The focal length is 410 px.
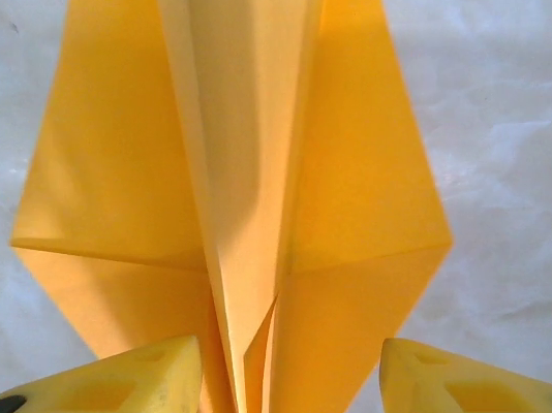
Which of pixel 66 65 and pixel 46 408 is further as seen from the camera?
pixel 66 65

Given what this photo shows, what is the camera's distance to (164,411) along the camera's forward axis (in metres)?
0.070

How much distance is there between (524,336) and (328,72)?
0.116 metres

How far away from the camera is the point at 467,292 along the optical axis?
13.8cm

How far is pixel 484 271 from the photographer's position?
138mm

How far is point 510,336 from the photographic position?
0.142 meters

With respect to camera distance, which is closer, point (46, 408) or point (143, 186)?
point (46, 408)

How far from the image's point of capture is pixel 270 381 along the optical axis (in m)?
0.115

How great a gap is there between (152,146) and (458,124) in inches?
3.77

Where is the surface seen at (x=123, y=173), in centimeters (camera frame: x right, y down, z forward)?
(-4.3, -0.9, 11.6)

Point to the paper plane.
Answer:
(243, 195)

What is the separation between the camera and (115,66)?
118 millimetres

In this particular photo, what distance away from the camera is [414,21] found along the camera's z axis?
0.409 feet

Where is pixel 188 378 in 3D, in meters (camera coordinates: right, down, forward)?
(-0.018, 0.036, 0.085)

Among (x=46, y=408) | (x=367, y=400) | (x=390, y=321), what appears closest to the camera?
(x=46, y=408)

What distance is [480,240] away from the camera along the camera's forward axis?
13.6 cm

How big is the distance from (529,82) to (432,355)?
10.1 cm

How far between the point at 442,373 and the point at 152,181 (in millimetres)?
87
